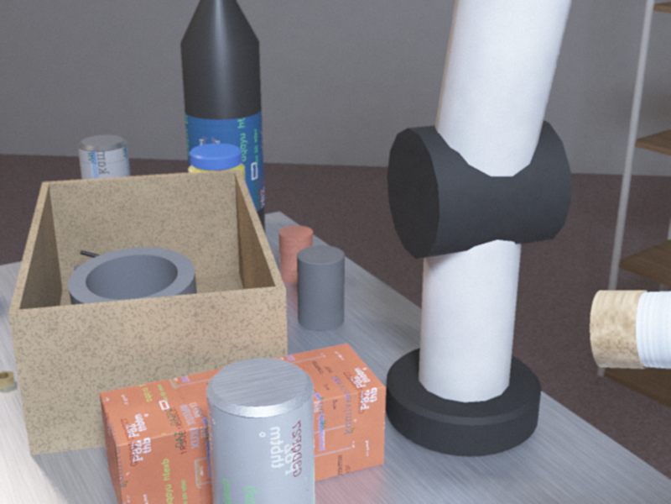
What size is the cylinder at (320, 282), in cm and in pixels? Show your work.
True span ≈ 8.2 cm
Edges: (320, 245), (320, 330)
Span in pixels = 330 − 245 = 85 px
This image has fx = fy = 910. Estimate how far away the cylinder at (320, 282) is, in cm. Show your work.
Distance from the camera = focal length × true span ÷ span in pixels = 910 × 8.2 ÷ 85 = 87.8 cm
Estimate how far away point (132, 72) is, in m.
3.786
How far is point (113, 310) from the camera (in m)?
0.660
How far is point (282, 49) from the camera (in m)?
3.681
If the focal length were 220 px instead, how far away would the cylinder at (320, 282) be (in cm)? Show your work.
Distance from the camera = focal length × true span ÷ span in pixels = 220 × 8.2 ÷ 85 = 21.2 cm
